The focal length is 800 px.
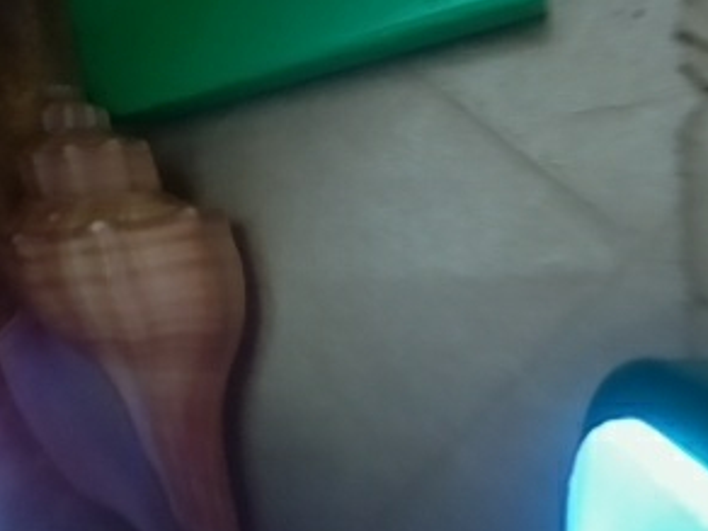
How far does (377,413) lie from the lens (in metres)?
0.115

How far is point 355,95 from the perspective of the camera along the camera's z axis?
11.1cm

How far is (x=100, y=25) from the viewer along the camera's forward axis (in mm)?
106

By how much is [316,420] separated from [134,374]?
0.027m

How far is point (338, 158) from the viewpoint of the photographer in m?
0.113

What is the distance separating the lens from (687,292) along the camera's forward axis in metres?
0.105

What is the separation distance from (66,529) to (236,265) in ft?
0.164

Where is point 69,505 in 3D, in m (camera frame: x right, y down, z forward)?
(-0.043, 0.037, 0.121)

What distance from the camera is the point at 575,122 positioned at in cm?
10.6

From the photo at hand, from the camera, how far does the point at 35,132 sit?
0.363 feet

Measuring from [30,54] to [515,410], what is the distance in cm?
8.5

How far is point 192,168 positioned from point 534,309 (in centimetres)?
5.2

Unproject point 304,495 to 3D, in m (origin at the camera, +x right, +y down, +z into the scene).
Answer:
(-0.007, 0.033, 0.118)

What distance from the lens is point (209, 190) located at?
0.117 meters

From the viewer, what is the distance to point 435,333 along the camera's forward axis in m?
0.112

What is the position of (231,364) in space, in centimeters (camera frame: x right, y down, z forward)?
(-1.8, 1.5, 11.9)

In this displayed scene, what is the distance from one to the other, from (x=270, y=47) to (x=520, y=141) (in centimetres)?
3.5

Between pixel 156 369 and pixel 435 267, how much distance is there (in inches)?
1.56
